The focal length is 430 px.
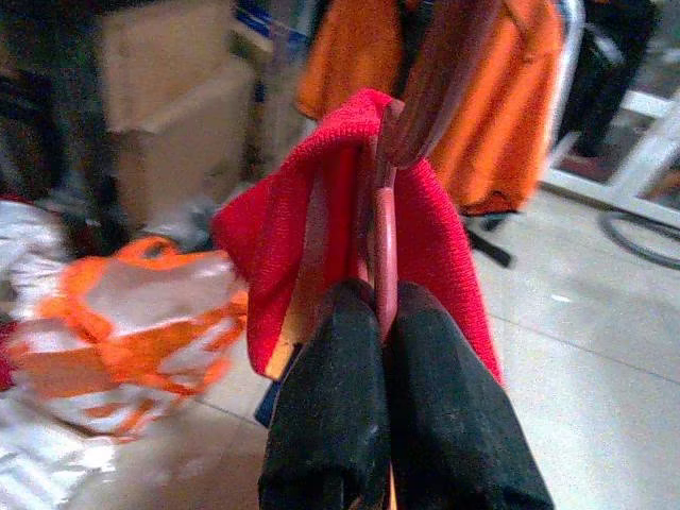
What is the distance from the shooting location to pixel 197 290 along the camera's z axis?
696 millimetres

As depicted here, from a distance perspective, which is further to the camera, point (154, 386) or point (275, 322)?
point (154, 386)

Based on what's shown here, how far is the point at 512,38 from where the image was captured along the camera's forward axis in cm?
52.2

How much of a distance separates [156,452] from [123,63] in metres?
0.654

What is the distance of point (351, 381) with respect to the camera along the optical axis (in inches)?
2.40

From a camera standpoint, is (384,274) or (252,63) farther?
(252,63)

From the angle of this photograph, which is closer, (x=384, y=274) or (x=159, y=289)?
(x=384, y=274)

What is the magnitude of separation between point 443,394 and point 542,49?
0.563 metres

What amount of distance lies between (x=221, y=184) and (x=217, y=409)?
21.11 inches

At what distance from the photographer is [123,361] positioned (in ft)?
1.829

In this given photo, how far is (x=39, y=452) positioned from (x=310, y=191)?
769 mm

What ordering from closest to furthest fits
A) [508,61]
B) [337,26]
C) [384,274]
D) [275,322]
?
[384,274] → [275,322] → [508,61] → [337,26]

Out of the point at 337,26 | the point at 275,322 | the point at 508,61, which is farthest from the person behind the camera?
the point at 337,26

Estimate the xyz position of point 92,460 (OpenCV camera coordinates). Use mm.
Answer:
(-389, 320, 668)

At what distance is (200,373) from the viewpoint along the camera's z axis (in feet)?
2.243

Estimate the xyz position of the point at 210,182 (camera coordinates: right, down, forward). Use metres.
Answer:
(-0.310, -0.170, 1.012)

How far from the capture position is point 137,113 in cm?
76.4

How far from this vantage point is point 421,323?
0.071m

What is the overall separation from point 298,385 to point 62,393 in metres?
0.639

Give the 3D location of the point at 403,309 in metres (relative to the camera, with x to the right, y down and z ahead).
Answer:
(0.011, 0.010, 0.077)

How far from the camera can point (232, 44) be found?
1.013 metres

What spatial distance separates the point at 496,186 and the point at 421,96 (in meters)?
0.579

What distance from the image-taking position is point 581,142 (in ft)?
3.244
